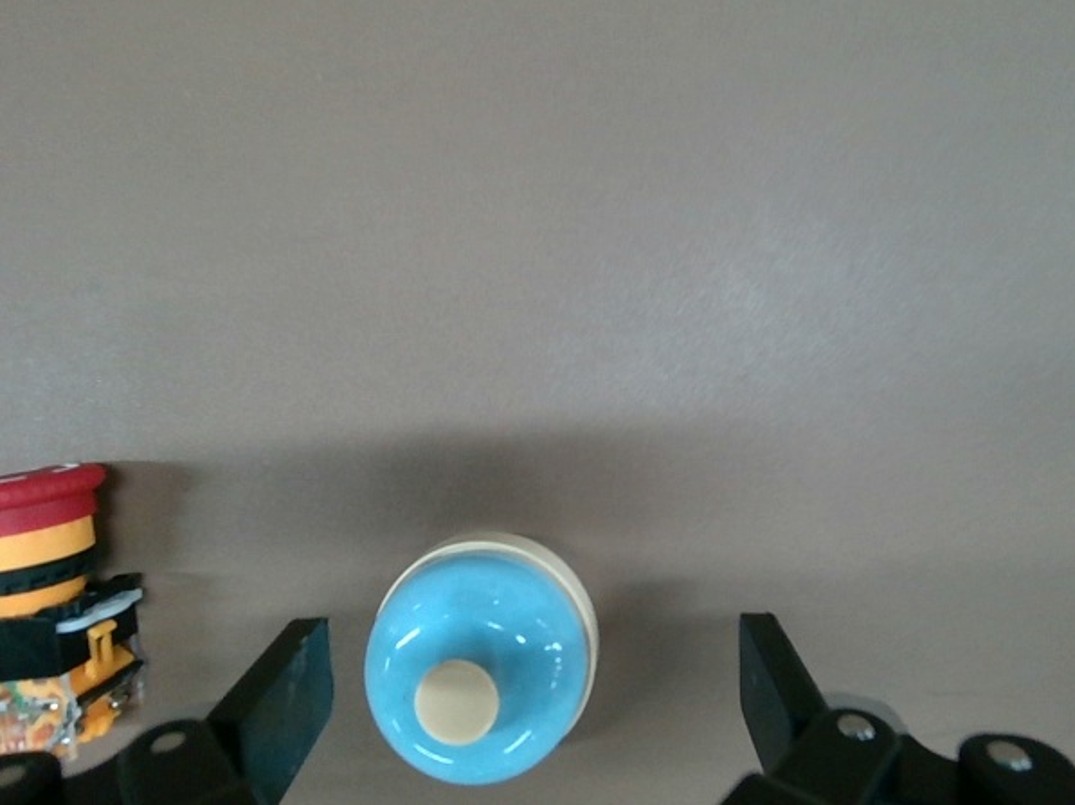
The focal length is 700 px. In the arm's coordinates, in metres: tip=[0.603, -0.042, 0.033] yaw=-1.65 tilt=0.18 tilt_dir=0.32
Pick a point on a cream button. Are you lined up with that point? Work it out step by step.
Cream button: pixel (483, 683)
Spot straight below the gripper: (540, 614)
Gap right in the image ≈ -0.012 m
Gap up in the image ≈ -0.013 m
Image right, in the arm's axes = (cos(yaw), sin(yaw)) = (cos(-1.65), sin(-1.65)) = (-0.079, -0.997)
Image up, in the arm's axes = (-sin(yaw), cos(yaw)) = (0.997, -0.079)
Move = gap right × image right + gap up × image up = -0.012 × (-0.079, -0.997) + (-0.013) × (0.997, -0.079) = (-0.012, 0.013) m
New position = tip + move = (0.603, -0.042) + (-0.012, 0.013) = (0.591, -0.029) m
Length of the move = √((-0.012)² + 0.013²) = 0.018 m
Lined up (within 0.02 m)? 0.018 < 0.02, so yes
